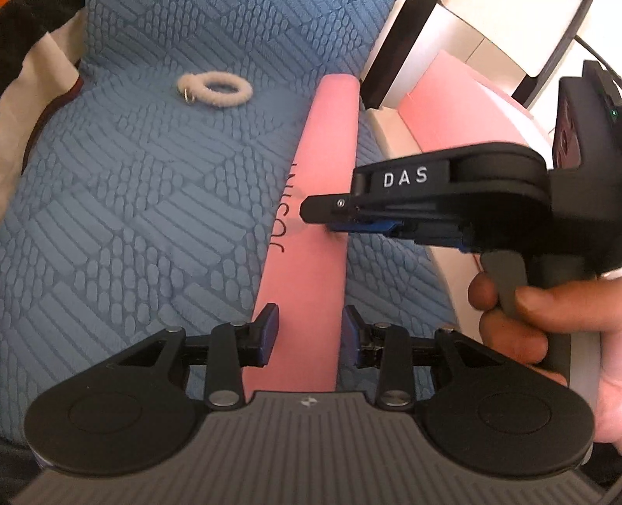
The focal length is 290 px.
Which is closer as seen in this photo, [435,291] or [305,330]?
[305,330]

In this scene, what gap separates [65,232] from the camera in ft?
0.498

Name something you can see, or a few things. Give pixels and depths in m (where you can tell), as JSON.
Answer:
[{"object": "blue textured cover", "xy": [136, 217], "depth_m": 0.177}, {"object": "long flat pink box", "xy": [308, 272], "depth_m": 0.166}, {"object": "white fluffy hair tie", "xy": [215, 89]}]

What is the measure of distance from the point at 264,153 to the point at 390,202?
0.515ft

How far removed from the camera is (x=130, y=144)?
20.5 cm

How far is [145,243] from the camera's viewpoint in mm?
171

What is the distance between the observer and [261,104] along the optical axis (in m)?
0.285

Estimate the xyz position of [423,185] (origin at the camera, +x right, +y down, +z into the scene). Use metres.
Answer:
(0.047, -0.024, 0.109)

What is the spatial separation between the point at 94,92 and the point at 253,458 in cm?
34.2

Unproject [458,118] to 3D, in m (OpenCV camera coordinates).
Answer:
(0.189, -0.157, 0.301)

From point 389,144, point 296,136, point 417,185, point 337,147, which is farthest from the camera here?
point 389,144

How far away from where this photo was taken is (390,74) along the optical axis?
33.9cm

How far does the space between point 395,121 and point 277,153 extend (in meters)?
0.221

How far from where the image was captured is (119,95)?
225mm

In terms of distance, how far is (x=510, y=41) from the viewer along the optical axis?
29.1 cm

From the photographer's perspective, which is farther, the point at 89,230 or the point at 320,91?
the point at 320,91

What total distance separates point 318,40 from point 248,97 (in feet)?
0.396

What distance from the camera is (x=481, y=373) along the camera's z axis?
0.061 metres
